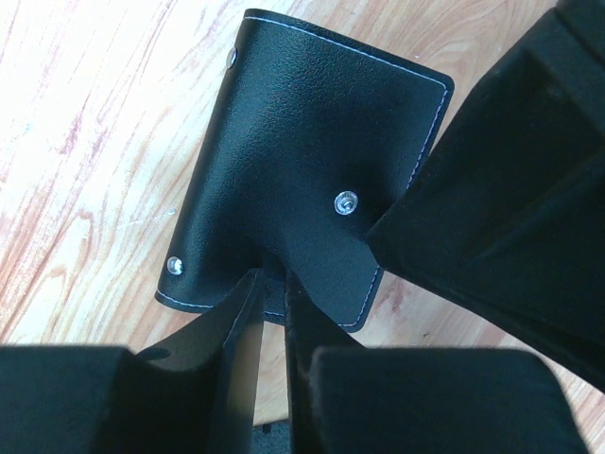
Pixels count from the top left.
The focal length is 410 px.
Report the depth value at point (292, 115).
13.5 centimeters.
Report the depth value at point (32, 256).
14.2 centimeters.
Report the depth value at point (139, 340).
16.1 centimeters.
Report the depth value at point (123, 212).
14.6 centimeters.
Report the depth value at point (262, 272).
14.3 centimeters.
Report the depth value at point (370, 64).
13.4 centimeters.
